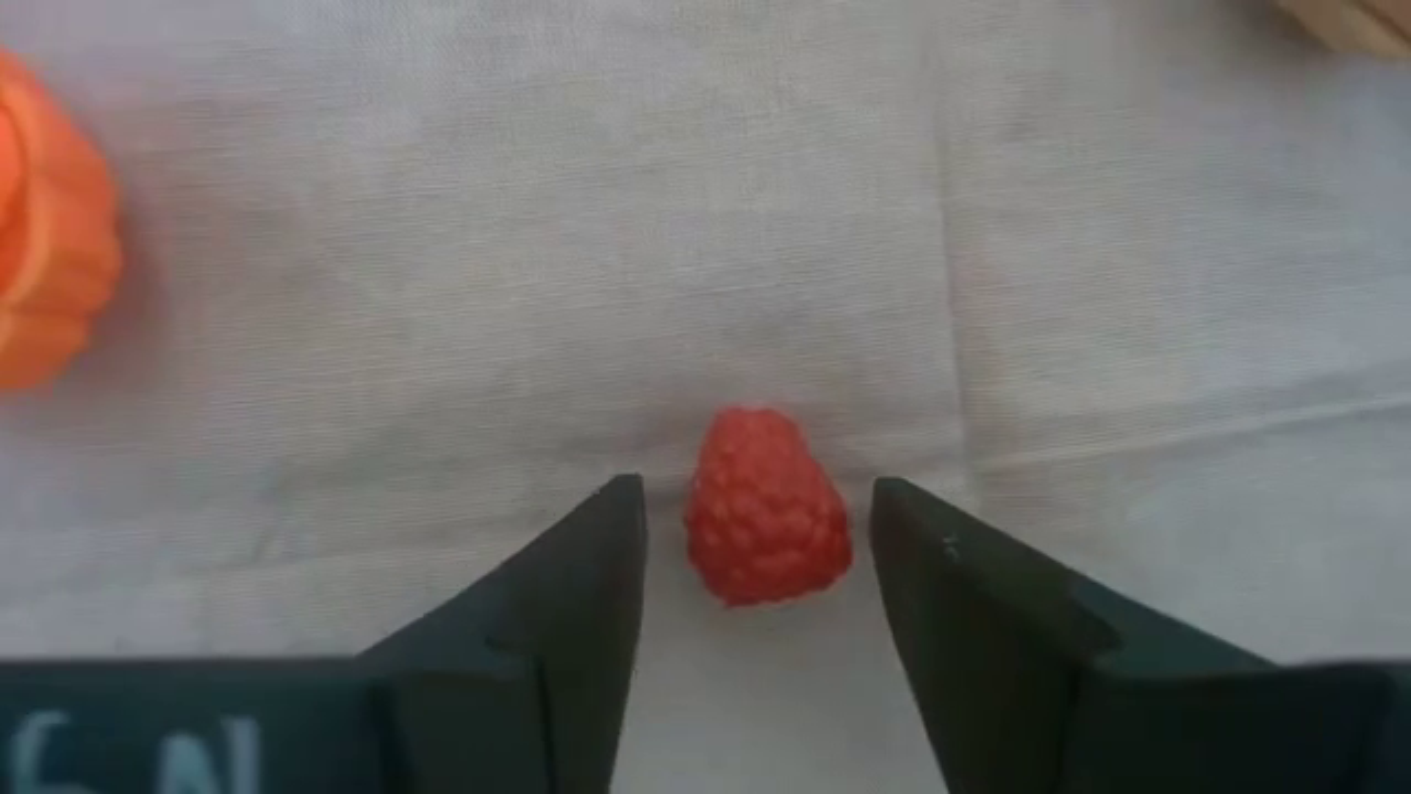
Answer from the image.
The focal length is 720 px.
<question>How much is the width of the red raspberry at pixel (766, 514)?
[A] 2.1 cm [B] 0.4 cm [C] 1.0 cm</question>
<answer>[A]</answer>
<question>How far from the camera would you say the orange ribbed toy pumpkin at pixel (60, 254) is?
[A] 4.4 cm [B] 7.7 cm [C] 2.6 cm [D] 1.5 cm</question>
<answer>[B]</answer>
